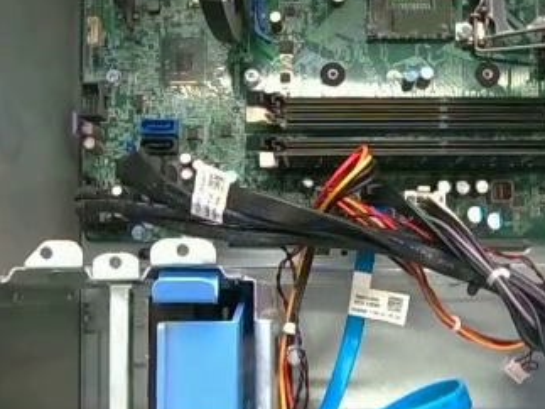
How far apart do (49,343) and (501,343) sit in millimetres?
204

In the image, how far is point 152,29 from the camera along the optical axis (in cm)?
33.6

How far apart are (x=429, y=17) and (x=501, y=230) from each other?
0.355 ft

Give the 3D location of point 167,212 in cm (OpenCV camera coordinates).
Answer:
(-4.0, 0.3, 26.3)

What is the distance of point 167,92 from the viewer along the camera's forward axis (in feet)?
1.087

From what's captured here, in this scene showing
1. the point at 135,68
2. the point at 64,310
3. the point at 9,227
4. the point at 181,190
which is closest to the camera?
the point at 9,227

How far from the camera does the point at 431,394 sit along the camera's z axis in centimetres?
20.5

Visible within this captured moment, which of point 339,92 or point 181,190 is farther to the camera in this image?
point 339,92

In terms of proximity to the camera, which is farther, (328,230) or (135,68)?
(135,68)

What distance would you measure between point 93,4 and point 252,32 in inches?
3.06

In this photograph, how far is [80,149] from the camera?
0.328 metres

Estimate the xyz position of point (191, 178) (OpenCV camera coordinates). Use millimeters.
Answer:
(-37, -12, 316)

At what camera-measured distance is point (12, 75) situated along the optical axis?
0.252 metres

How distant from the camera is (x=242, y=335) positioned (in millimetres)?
184

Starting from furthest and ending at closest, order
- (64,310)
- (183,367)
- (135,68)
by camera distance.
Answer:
(135,68), (64,310), (183,367)

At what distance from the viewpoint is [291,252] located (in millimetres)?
271

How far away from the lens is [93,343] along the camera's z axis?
333 mm

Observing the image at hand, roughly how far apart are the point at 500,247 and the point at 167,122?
0.168 m

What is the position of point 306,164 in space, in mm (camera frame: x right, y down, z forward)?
(16, -18, 306)

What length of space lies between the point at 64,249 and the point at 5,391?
9.8 cm

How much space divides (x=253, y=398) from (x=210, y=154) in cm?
16.4

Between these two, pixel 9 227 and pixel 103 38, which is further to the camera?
pixel 103 38

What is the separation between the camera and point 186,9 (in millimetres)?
337
